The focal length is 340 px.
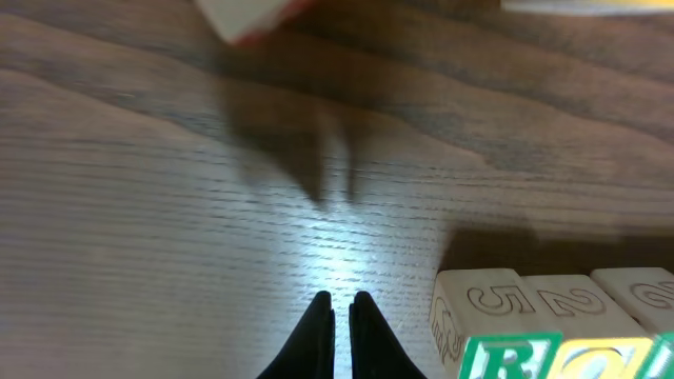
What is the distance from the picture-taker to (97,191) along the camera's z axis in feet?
0.350

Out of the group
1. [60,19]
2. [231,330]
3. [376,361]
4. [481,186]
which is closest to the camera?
[376,361]

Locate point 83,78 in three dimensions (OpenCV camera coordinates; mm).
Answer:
(-70, -31, 92)

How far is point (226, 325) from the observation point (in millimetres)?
134

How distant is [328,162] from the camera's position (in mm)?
107

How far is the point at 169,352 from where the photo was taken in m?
0.138

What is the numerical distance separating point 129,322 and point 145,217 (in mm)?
49

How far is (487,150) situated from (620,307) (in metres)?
0.075

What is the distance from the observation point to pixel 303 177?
0.356 ft

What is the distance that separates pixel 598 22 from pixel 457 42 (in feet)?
0.129

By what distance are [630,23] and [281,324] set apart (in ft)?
0.489

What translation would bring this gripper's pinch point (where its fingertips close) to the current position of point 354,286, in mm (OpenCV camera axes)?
(7, 3, 33)

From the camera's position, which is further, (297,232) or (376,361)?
(297,232)

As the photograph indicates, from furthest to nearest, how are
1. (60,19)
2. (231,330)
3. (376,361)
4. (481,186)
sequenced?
1. (231,330)
2. (481,186)
3. (60,19)
4. (376,361)

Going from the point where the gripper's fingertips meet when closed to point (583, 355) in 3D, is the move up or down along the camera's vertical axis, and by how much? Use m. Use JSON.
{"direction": "down", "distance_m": 0.018}

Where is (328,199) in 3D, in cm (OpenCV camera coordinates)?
(-0.4, 0.3, 11.2)

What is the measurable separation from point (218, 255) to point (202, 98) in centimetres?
5.4

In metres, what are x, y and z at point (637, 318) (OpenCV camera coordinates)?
(0.099, 0.043, 0.113)

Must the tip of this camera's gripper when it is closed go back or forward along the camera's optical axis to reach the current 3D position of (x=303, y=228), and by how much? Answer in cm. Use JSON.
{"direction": "forward", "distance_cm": 2.1}

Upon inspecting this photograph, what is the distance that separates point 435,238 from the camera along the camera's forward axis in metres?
0.121

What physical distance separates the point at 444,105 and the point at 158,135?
0.278 ft

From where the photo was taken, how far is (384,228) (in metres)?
0.118

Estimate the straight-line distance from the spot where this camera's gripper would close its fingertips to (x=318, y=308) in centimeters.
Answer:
1.6

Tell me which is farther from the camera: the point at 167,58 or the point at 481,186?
the point at 481,186

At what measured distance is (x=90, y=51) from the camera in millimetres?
90

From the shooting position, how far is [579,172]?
113 millimetres
